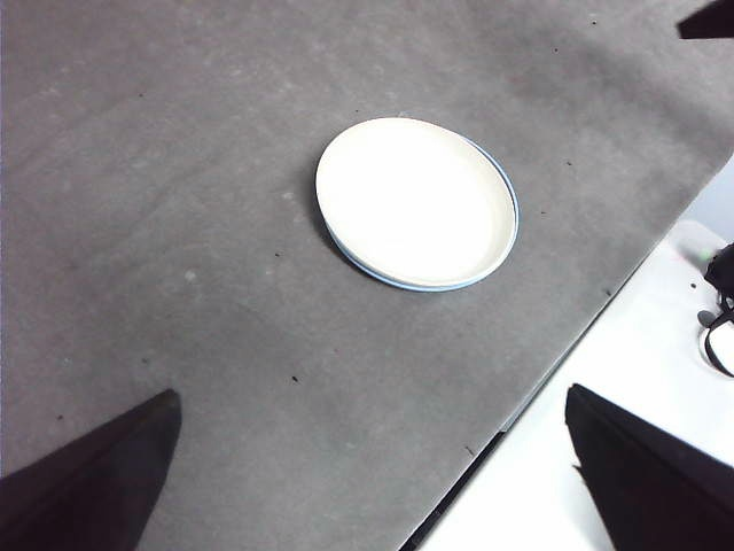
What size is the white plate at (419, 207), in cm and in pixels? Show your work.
True span ~ 20.2 cm
Edges: (321, 158), (508, 251)
Span in the image = sqrt((508 - 321)**2 + (251 - 158)**2) = 209 px
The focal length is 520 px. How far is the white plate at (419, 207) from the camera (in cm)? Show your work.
Distance = focal length * true span / span in the image = 520 * 20.2 / 209 = 50.3 cm
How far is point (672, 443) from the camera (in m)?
0.092
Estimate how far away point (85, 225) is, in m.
0.484
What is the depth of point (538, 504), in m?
0.425
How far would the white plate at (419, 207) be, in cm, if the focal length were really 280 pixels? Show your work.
Distance = focal length * true span / span in the image = 280 * 20.2 / 209 = 27.1 cm
